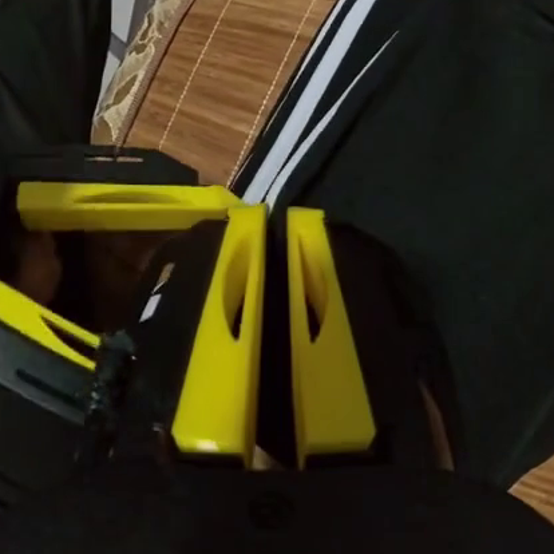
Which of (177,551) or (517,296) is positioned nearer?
(177,551)

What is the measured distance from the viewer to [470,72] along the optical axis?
17.2cm

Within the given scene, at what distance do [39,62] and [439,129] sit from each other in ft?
1.208

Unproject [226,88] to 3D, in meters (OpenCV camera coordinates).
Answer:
(-0.038, -0.139, 0.255)

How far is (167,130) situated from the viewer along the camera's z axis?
274 mm

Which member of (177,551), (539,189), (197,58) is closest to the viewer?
(177,551)

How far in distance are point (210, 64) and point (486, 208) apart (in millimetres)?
223

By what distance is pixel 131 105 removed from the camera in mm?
285

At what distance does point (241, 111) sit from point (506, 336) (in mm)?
224

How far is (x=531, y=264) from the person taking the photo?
0.565ft

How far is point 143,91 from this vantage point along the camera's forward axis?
11.03 inches

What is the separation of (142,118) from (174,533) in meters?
0.305

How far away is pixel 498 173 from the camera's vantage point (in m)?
0.174

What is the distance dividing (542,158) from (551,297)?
7.4 centimetres

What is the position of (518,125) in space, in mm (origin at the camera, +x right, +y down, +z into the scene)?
(131, -78, 166)

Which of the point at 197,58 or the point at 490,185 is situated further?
the point at 197,58

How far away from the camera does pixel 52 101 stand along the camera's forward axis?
29.8 cm

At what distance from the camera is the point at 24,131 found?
28.4 cm

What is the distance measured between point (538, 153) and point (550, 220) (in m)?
0.036

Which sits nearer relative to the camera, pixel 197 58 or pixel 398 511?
pixel 398 511

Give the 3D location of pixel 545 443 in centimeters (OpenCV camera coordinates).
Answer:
(15.7, 10.4, 18.0)

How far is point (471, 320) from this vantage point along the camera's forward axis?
0.602 ft

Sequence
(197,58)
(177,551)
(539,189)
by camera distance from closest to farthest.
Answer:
(177,551)
(539,189)
(197,58)
